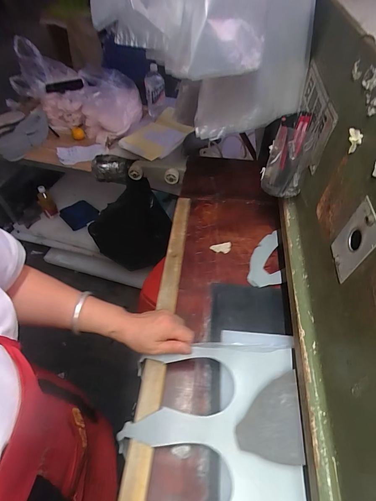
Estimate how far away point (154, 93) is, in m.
1.212
